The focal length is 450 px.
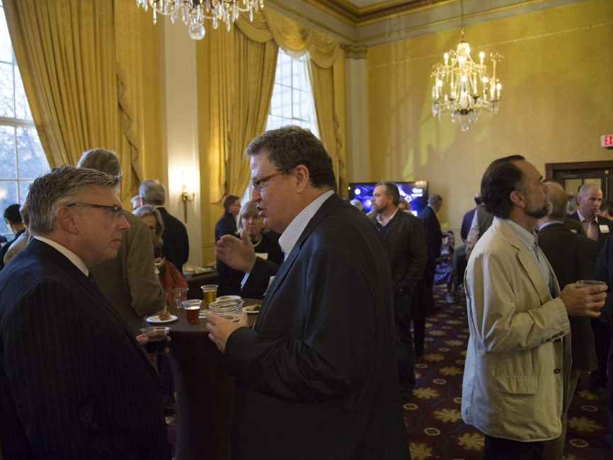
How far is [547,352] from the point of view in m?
1.75

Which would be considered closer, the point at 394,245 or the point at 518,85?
the point at 394,245

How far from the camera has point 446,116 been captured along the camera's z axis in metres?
9.30

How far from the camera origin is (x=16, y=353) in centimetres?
114

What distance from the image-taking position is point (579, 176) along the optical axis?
8097 millimetres

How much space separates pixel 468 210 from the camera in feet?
30.3

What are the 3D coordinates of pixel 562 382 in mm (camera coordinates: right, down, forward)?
(1054, 625, 1824)

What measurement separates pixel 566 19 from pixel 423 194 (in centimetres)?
399

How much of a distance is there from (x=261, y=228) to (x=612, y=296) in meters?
2.49

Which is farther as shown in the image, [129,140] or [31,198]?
[129,140]

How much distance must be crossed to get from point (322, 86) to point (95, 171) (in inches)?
329

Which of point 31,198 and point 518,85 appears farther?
point 518,85

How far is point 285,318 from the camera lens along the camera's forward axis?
1.20m

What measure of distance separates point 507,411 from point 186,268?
5050 millimetres

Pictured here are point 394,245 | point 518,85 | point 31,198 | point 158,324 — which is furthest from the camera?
point 518,85

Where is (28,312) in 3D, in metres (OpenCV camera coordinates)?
(-0.70, 0.21, 1.16)

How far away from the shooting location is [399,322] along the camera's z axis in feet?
12.1

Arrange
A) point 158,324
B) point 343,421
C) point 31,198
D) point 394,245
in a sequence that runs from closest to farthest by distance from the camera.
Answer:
point 343,421
point 31,198
point 158,324
point 394,245

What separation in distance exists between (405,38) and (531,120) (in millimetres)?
3190

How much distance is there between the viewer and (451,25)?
9.06m

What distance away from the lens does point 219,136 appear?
728 cm

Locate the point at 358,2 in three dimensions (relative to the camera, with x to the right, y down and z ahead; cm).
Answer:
(111, -486, 961)

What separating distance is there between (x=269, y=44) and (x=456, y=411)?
6.92 metres
